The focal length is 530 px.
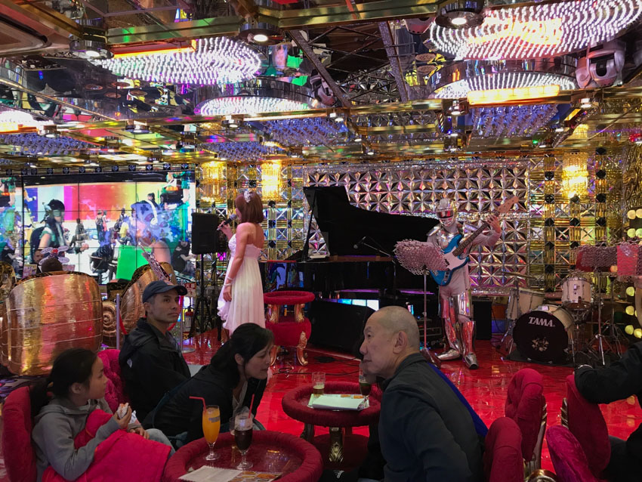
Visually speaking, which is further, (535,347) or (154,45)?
(535,347)

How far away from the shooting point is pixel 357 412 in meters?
3.10

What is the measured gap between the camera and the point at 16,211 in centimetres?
1326

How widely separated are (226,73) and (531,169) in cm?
716

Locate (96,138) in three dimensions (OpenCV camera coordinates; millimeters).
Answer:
(-4104, -1869, 9641)

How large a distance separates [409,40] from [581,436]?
383 centimetres

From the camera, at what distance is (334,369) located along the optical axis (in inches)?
277

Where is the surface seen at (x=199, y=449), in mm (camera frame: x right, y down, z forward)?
(-562, 963, 2434)

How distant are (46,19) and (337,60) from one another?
276cm

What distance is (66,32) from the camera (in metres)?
4.52

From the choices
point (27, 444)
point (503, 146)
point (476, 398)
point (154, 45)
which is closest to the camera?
point (27, 444)

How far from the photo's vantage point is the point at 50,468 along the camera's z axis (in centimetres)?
223

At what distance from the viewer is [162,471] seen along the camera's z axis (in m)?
2.19

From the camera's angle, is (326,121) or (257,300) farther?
(326,121)

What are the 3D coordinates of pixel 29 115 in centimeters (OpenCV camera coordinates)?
(-437, -188, 793)

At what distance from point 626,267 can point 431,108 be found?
334 centimetres

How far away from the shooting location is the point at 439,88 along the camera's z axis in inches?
249

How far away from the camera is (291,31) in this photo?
4707mm

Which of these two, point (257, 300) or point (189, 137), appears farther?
point (189, 137)

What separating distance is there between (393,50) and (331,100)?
1.81 metres

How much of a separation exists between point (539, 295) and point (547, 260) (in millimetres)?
2845

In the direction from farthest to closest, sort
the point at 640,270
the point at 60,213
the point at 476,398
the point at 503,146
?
the point at 60,213 > the point at 503,146 > the point at 640,270 > the point at 476,398

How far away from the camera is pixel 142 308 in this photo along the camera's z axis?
6641 millimetres
